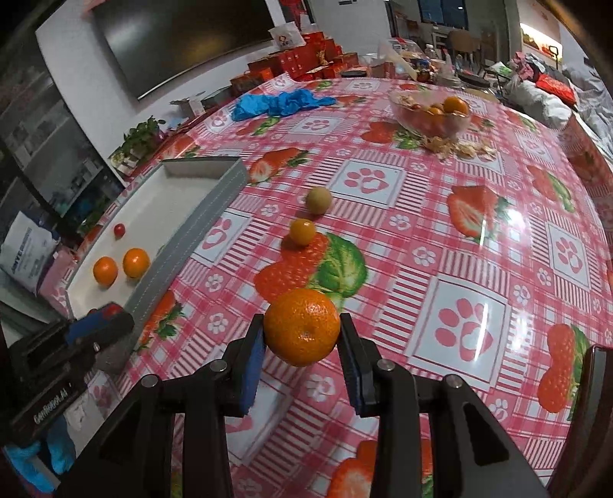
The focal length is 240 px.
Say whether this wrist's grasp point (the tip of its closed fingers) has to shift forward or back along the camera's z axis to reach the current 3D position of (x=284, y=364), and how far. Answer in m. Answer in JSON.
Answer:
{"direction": "forward", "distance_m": 0.025}

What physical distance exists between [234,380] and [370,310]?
0.115m

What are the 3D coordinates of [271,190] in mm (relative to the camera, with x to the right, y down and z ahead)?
(-34, -84, 266)

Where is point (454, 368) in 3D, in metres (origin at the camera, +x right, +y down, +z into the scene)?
(0.102, 0.070, 0.120)

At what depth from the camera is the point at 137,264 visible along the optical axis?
0.218 meters

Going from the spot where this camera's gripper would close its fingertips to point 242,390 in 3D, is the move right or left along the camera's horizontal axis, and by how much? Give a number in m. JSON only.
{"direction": "left", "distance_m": 0.020}

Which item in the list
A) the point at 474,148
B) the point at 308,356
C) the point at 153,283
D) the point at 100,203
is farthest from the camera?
the point at 100,203

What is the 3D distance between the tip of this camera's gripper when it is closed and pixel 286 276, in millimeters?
71

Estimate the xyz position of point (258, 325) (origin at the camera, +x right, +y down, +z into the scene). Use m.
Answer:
(-0.019, 0.029, 0.104)

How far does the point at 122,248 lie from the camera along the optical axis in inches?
11.35

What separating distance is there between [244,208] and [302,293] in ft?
0.589

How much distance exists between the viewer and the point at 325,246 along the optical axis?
0.660ft

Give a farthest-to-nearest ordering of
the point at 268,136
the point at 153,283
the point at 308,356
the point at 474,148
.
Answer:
1. the point at 268,136
2. the point at 474,148
3. the point at 153,283
4. the point at 308,356

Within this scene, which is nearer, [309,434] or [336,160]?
[309,434]

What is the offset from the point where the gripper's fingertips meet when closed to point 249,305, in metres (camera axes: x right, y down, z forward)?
(-0.042, -0.001, 0.058)

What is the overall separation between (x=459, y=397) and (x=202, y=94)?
2.354 m

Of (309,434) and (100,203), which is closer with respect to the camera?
(309,434)

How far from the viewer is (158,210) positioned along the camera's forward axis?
311 millimetres

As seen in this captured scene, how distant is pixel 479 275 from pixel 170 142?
1844 millimetres

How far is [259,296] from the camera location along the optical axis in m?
0.189

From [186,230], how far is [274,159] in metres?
0.160

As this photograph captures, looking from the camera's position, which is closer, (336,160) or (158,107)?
(336,160)

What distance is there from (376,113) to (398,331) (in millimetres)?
355

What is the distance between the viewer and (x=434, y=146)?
9.30 inches

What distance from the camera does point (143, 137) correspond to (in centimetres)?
123.8

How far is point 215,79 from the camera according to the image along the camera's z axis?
1.612 metres

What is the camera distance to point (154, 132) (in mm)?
1296
